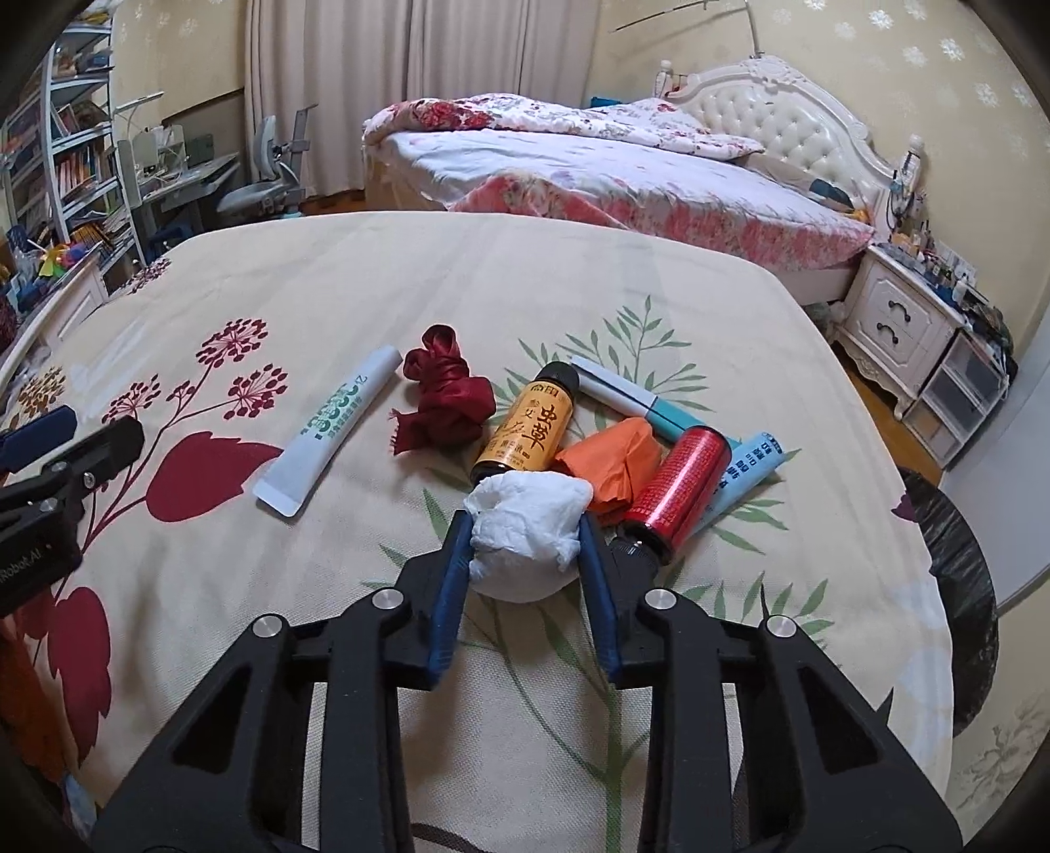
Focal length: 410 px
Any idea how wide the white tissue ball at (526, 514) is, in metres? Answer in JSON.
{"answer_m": 0.029}
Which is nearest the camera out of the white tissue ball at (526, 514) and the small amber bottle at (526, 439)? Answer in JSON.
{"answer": "white tissue ball"}
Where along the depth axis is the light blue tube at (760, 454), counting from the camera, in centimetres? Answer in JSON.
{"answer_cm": 16.3}
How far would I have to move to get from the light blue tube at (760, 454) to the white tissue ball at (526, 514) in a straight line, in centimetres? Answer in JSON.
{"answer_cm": 12.0}
